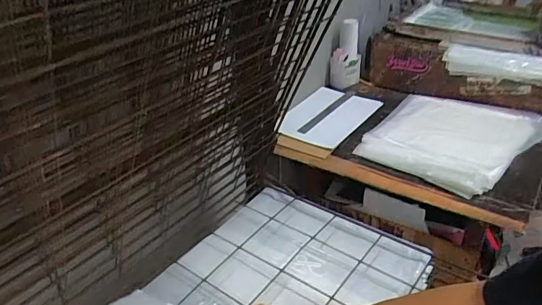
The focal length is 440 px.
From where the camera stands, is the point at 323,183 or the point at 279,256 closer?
the point at 279,256

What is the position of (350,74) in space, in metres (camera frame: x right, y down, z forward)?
(0.258, -0.255, 1.442)

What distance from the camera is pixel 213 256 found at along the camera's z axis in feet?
2.763

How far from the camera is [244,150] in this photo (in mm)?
904

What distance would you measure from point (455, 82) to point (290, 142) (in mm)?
543

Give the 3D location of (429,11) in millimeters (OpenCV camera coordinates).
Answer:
(544, -485, 1537)

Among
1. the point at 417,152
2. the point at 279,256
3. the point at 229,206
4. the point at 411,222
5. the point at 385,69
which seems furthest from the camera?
the point at 385,69

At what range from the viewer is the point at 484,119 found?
121.0 centimetres

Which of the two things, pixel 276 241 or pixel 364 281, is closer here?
pixel 364 281

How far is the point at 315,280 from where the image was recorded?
30.99 inches

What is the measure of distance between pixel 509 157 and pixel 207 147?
28.79 inches

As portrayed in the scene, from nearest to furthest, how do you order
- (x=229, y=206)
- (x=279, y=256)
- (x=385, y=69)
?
(x=279, y=256) < (x=229, y=206) < (x=385, y=69)

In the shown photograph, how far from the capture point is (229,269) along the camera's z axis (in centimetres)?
81.1

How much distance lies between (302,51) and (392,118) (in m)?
0.604

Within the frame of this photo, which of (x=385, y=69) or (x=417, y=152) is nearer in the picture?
(x=417, y=152)

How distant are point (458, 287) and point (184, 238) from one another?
0.569m

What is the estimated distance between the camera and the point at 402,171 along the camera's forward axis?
1061 mm

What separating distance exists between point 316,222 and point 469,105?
0.663 metres

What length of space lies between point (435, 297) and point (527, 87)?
948 millimetres

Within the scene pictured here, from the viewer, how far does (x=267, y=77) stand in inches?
30.79

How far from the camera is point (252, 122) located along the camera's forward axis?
864 mm

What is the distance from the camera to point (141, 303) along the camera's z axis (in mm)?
677

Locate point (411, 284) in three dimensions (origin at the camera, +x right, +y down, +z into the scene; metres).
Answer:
(0.247, 0.232, 0.769)
